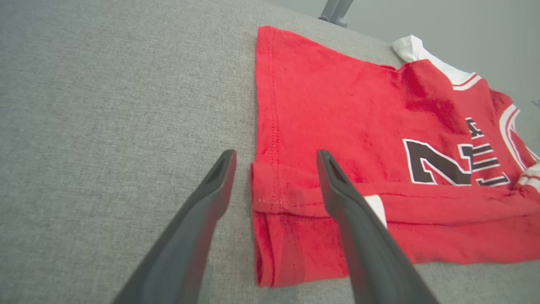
> Need depth of the spot at (497, 196) from the camera.
0.181 m
> Could you estimate how far the spot at (280, 293) is from the camera?
0.118 m
> checking depth order, the spot at (422, 67) or the spot at (298, 234) nearer the camera?
The spot at (298, 234)
> what depth is the spot at (128, 106) at
0.140 m
